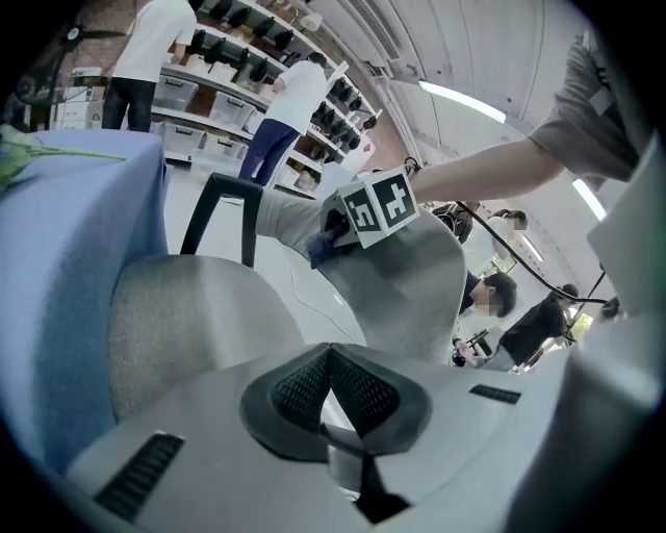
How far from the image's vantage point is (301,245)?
0.396 m

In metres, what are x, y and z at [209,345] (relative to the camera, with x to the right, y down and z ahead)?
(-0.197, 0.128, 0.203)

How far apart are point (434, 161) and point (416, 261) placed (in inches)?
199.53

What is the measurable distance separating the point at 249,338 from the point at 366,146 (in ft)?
10.431

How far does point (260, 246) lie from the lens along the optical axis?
1.169 m

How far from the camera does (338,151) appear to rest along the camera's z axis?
215.1 cm

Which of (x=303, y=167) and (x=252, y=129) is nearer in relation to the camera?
(x=252, y=129)

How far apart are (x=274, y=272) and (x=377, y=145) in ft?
12.179

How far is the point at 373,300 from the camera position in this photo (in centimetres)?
31.9

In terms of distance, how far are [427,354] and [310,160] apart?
260.1 centimetres

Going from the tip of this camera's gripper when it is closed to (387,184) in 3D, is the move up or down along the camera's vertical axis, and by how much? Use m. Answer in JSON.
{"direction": "up", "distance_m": 0.145}

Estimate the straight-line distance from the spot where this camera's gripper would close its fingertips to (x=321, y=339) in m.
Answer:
0.920

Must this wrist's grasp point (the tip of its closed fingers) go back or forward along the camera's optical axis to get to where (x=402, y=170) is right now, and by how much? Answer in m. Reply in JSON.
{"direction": "forward", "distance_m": 0.052}

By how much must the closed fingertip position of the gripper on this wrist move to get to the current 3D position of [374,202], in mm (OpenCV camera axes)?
(37, -121, 46)

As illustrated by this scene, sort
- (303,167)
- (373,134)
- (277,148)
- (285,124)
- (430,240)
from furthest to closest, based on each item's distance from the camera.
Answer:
(373,134), (303,167), (277,148), (285,124), (430,240)

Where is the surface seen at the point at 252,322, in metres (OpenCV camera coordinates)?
(-0.158, 0.111, 0.288)

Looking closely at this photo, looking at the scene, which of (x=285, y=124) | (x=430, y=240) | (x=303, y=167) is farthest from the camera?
(x=303, y=167)

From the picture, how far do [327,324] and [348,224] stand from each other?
90.4 centimetres

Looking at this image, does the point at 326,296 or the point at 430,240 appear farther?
the point at 326,296

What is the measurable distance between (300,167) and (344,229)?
7.979 ft

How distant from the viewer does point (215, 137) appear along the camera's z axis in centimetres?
114.8

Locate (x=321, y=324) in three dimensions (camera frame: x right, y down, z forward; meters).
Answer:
(-0.067, 0.386, 1.019)

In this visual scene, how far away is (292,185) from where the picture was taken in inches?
87.17

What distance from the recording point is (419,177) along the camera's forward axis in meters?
0.194

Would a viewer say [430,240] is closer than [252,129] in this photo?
Yes

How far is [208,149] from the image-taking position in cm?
120.1

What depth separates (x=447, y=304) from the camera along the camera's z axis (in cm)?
21.7
